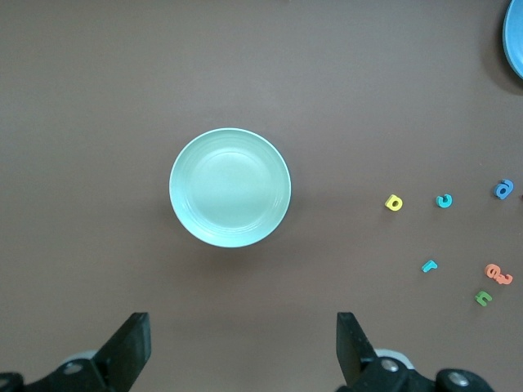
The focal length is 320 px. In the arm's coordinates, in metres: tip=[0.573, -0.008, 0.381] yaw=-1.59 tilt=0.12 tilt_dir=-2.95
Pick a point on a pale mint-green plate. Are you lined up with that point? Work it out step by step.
Pale mint-green plate: pixel (230, 183)
Going straight down, the gripper lands at: (251, 190)
Gap right in the picture ≈ -0.037 m
Gap up in the picture ≈ 0.012 m
Picture right, in the arm's axes = (cos(yaw), sin(yaw)) = (cos(-1.59), sin(-1.59)) = (-0.019, -1.000)
Picture up, in the arm's axes = (-sin(yaw), cos(yaw)) = (1.000, -0.019)
Move = gap right · picture right + gap up · picture up = -0.037 · (-0.019, -1.000) + 0.012 · (1.000, -0.019) = (0.013, 0.037) m
New position = tip + move = (0.573, -0.008) + (0.013, 0.037) = (0.586, 0.029) m
Length of the move = √(0.013² + 0.037²) = 0.039 m
Lined up (within 0.02 m)? 0.039 ≥ 0.02, so no
